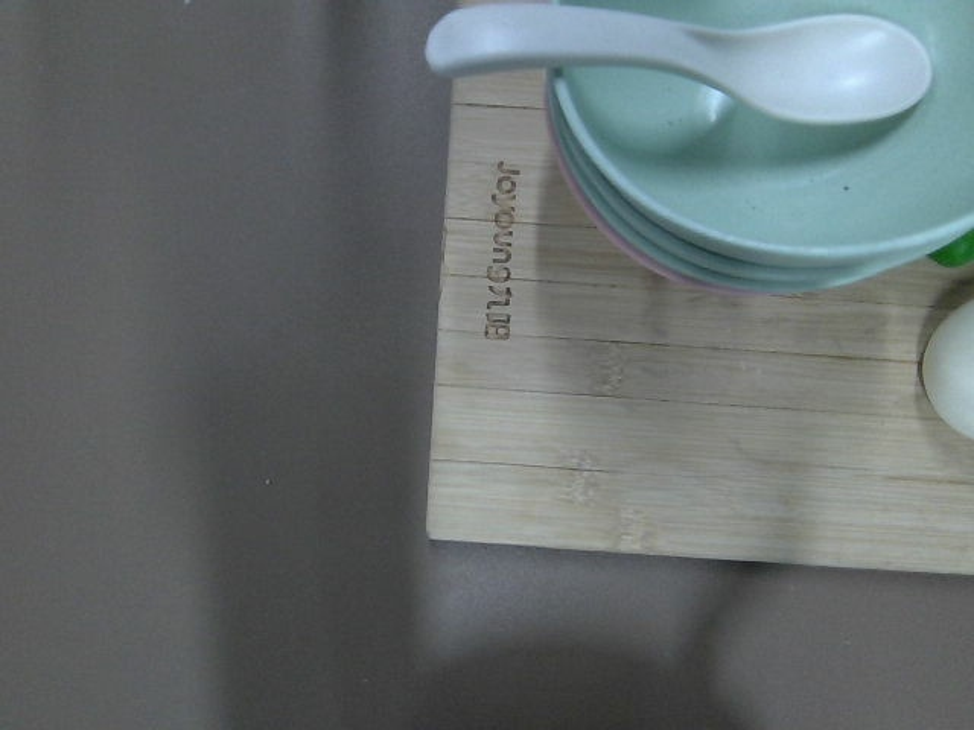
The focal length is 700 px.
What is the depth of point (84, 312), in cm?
29.9
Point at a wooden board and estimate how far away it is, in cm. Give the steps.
Position in the image: (609, 440)
Edge pixels: (440, 304), (926, 336)
Apparent span = sqrt((926 - 440)**2 + (336 - 304)**2) = 487 px
Actual span ~ 19.5 cm
Distance = focal length * actual span / apparent span = 700 * 19.5 / 487 = 28.0 cm
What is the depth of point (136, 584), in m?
0.305
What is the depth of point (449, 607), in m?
0.302
